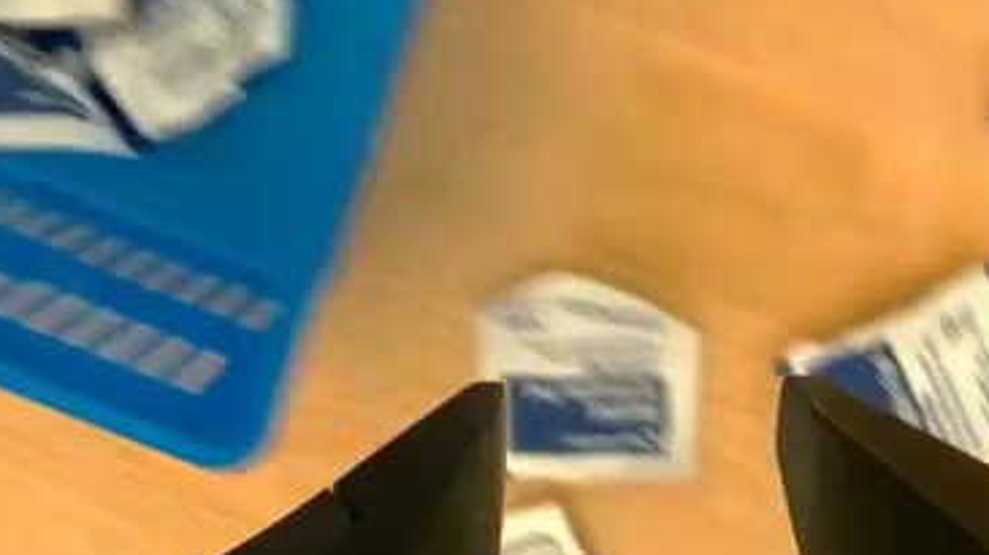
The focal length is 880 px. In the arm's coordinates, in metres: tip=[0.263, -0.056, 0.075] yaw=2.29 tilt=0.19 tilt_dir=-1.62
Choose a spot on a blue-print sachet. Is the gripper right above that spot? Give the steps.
Blue-print sachet: at (592, 372)
Spot straight below the gripper: (657, 262)
Error right in the picture ≈ -0.013 m
Error up in the picture ≈ -0.024 m
Picture right, in the arm's axes = (cos(yaw), sin(yaw)) = (cos(2.29), sin(2.29)) = (-0.659, 0.752)
Picture up, in the arm's axes = (-sin(yaw), cos(yaw)) = (-0.752, -0.659)
Move = error right * picture right + error up * picture up = -0.013 * (-0.659, 0.752) + (-0.024) * (-0.752, -0.659) = (0.027, 0.006) m
Target = tip + move = (0.263, -0.056) + (0.027, 0.006) = (0.290, -0.050) m
Distance to move = sqrt(0.027^2 + 0.006^2) = 0.028 m
Lined up (within 0.02 m)? 0.028 >= 0.02, so no
